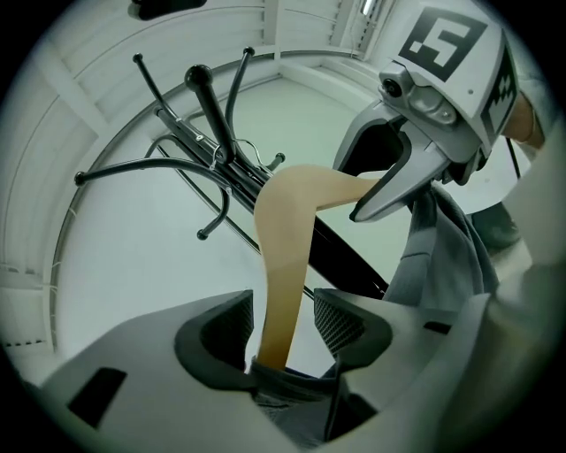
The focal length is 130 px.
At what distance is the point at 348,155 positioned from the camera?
0.427ft

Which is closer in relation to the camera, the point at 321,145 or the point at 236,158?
the point at 236,158

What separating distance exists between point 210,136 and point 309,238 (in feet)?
3.642

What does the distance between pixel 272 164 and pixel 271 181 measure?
14.1 cm

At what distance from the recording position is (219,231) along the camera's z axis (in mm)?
587

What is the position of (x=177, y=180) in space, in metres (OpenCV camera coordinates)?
(-0.618, -0.254, 0.630)

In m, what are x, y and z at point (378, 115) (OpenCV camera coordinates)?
(0.092, -0.107, 0.091)

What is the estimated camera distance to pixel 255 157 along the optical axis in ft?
2.532

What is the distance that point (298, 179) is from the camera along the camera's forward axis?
4.70 inches

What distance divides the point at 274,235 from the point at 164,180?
89.2 centimetres

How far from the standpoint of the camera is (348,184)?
12.0 centimetres

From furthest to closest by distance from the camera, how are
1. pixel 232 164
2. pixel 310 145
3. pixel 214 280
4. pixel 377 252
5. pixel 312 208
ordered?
1. pixel 310 145
2. pixel 377 252
3. pixel 214 280
4. pixel 232 164
5. pixel 312 208

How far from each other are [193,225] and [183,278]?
250 mm

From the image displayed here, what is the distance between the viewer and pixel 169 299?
0.458 meters

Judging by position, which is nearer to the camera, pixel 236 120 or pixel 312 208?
pixel 312 208

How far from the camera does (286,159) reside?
0.786 m

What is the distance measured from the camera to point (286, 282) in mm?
99
